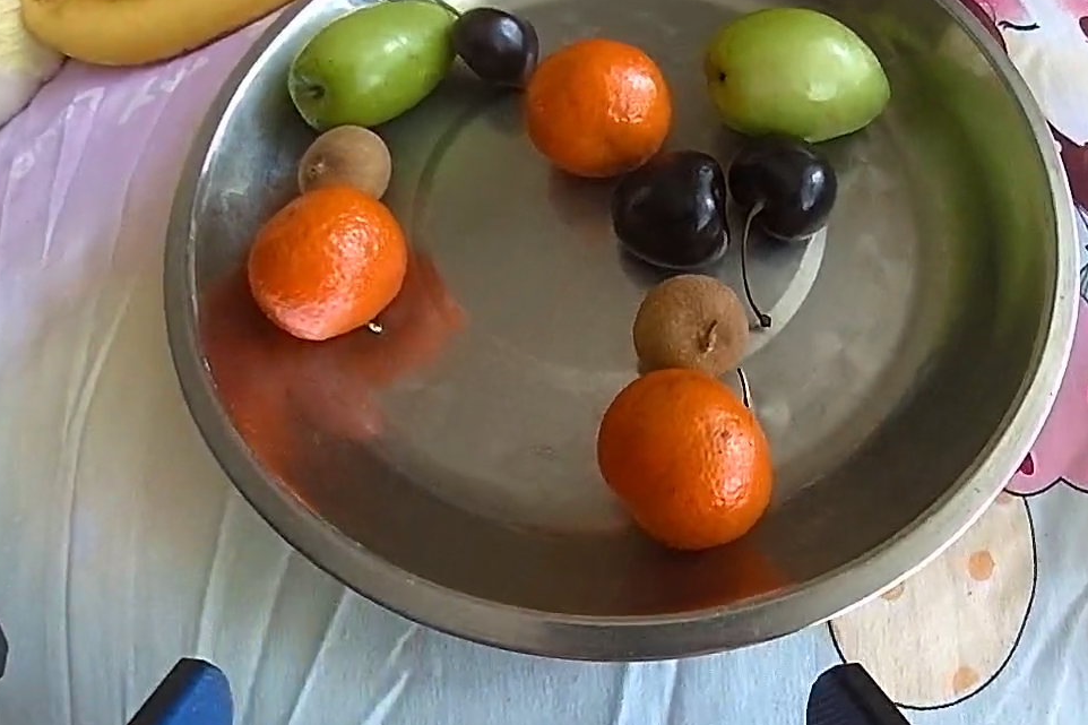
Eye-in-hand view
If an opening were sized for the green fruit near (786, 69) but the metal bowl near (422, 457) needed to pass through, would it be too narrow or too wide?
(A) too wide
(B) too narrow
(B) too narrow
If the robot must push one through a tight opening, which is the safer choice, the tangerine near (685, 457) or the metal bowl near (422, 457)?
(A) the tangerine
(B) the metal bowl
(A) the tangerine
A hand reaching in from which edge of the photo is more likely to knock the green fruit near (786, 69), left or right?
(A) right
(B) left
(A) right
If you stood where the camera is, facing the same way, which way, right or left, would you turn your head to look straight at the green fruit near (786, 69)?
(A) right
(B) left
(A) right
